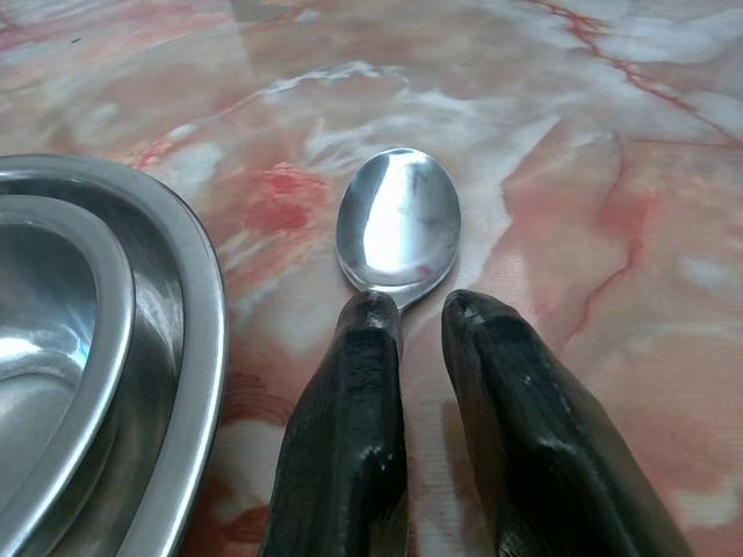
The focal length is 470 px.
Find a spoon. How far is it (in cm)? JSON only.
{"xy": [398, 223], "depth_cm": 15.1}
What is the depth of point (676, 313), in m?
0.127
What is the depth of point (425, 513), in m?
0.100
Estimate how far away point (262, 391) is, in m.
0.126
